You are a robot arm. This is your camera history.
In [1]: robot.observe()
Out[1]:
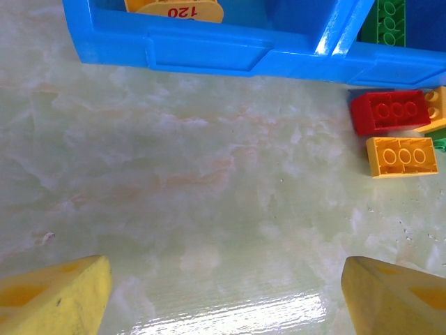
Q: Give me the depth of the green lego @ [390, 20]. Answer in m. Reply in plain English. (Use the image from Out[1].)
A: About 0.246 m.
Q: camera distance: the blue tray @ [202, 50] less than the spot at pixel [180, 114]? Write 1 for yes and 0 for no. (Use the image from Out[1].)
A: 1
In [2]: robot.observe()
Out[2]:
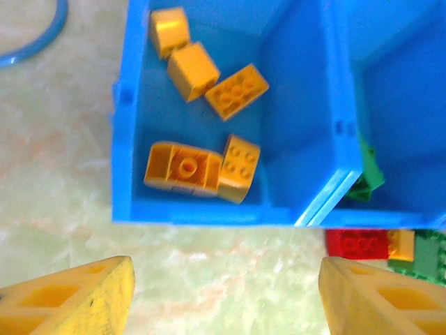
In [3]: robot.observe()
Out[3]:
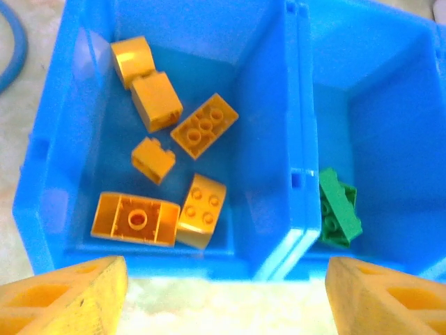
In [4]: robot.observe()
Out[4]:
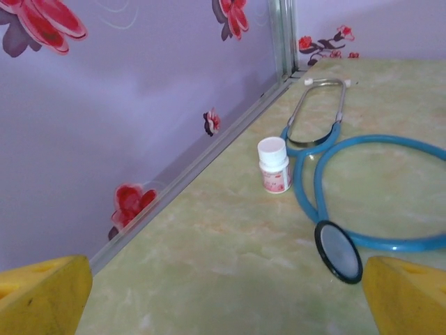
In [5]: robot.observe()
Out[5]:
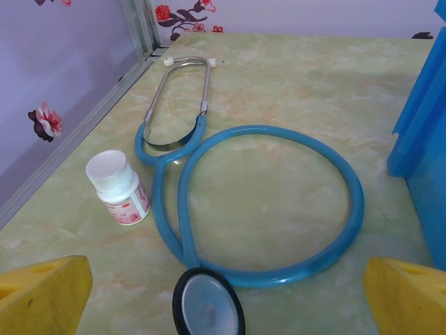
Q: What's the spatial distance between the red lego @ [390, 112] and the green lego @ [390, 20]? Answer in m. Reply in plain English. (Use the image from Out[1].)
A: About 0.087 m apart.
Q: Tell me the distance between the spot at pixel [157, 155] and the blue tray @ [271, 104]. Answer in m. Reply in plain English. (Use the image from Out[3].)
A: They're about 0.103 m apart.
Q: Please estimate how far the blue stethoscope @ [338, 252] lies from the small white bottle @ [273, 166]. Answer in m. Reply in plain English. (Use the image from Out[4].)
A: Roughly 0.092 m.
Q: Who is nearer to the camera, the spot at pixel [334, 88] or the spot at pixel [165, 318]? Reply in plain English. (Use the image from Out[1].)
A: The nearer one is the spot at pixel [165, 318].
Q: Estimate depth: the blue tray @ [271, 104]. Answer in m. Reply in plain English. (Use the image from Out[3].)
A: It's about 0.211 m away.
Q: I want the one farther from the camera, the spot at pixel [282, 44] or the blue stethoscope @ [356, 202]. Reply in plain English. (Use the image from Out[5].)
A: It would be the spot at pixel [282, 44].
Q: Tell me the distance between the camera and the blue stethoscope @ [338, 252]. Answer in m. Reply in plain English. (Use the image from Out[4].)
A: Depth: 0.194 m.
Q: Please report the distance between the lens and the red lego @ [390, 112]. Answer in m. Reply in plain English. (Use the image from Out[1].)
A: Maybe 0.232 m.
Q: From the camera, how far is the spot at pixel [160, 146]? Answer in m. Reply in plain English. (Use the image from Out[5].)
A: Depth: 0.240 m.
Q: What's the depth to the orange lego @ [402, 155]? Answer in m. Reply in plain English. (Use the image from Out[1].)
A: Looks like 0.232 m.
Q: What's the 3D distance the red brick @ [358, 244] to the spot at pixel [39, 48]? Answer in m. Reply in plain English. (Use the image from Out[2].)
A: The distance is about 0.362 m.
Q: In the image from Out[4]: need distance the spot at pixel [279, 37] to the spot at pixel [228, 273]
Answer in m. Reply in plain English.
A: About 0.454 m apart.
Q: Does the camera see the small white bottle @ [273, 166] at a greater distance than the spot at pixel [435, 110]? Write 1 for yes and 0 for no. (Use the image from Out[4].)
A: 0
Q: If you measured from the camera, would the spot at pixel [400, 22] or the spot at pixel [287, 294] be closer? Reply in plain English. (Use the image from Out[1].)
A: That's the spot at pixel [287, 294].
